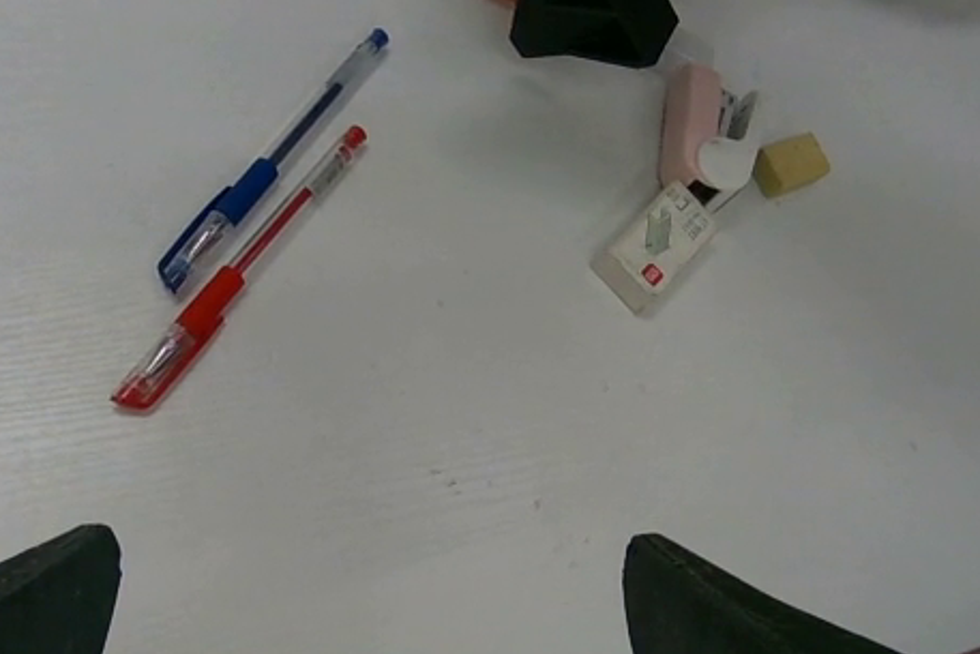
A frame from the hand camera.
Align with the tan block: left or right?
I'm going with right.
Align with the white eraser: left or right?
I'm going with right.
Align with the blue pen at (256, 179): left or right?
I'm going with left.
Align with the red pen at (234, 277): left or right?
I'm going with left.
